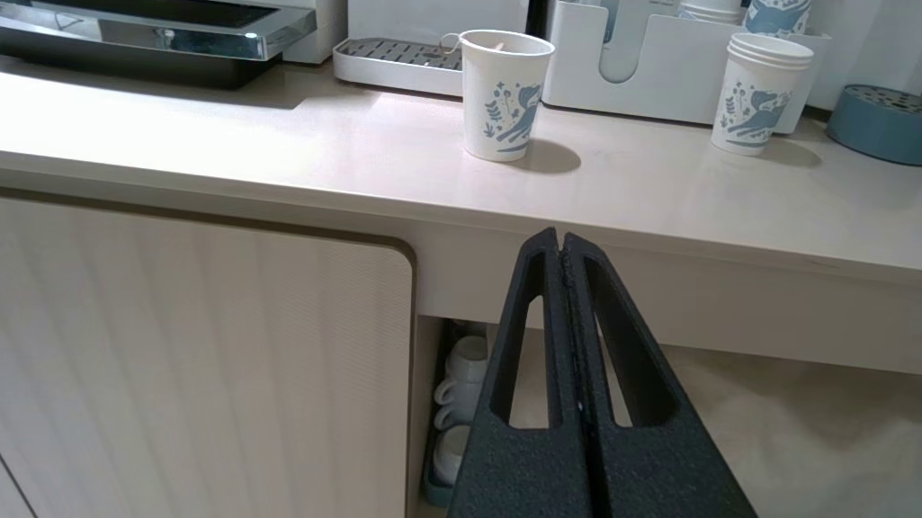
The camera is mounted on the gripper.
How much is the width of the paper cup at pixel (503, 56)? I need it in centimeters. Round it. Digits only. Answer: 6
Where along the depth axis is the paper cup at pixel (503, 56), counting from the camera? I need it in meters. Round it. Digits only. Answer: 0.43
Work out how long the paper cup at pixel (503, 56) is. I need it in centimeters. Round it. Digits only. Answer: 11
